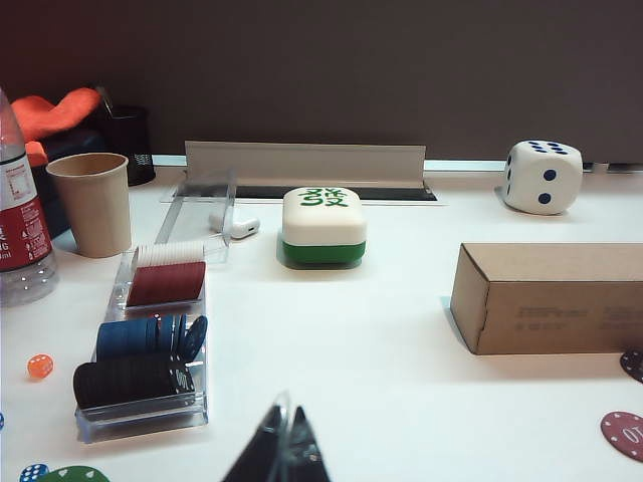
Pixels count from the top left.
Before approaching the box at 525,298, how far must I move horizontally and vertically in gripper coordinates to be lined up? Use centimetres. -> 15.3 centimetres to the right / 12.2 centimetres down.
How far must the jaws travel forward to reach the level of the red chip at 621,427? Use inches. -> 5.5 inches.
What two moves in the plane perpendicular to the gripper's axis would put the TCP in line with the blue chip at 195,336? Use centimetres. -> 8.6 centimetres to the left / 13.1 centimetres down.
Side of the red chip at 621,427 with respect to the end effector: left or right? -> Right.
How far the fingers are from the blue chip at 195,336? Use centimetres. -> 23.9 centimetres.
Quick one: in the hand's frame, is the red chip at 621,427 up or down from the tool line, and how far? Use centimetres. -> 17.2 centimetres down.
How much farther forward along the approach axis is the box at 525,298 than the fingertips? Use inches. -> 8.4 inches.
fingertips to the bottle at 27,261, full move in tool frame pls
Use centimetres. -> 25.1 centimetres to the left / 12.4 centimetres down / 26.7 centimetres forward.
